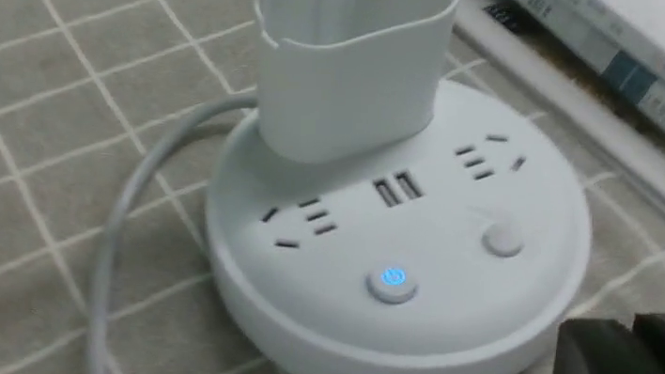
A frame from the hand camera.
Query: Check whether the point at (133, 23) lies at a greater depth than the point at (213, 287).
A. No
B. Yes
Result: B
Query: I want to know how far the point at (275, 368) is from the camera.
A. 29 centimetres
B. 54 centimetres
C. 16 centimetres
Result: A
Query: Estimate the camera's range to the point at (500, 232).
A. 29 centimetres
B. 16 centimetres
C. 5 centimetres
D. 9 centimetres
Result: A
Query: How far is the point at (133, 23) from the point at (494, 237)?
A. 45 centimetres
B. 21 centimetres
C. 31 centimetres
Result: B
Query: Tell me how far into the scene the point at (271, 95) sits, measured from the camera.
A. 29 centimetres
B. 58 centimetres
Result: A
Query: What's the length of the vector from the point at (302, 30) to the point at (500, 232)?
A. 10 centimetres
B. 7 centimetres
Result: A
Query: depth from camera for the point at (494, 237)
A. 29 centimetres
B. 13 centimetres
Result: A
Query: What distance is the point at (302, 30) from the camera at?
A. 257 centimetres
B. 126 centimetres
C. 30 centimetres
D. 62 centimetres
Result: C
